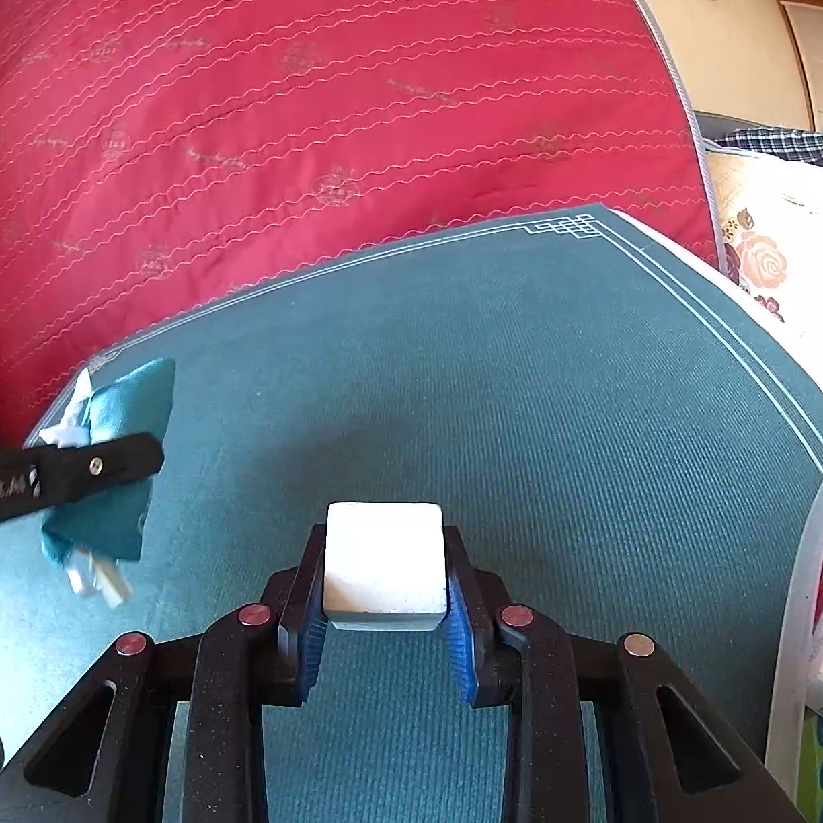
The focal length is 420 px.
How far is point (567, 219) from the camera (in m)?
0.38
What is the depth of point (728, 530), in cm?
11.8
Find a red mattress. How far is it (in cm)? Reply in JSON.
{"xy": [121, 150], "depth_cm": 44.8}
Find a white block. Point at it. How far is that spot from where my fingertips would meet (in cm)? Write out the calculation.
Where the fingertips would meet: at (385, 543), depth ≈ 12.9 cm
White block: at (382, 551), depth ≈ 9.9 cm
Forward = object depth - fingertip depth = 9.9 - 12.9 = -3.0 cm
Right of the fingertips ≈ -0.1 cm
Down from the fingertips ≈ -0.7 cm
Straight-line distance = √(forward² + right² + down²) = √((-3.0)² + (-0.1)² + (-0.7)²) = 3.1 cm
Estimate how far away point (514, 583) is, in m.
0.14
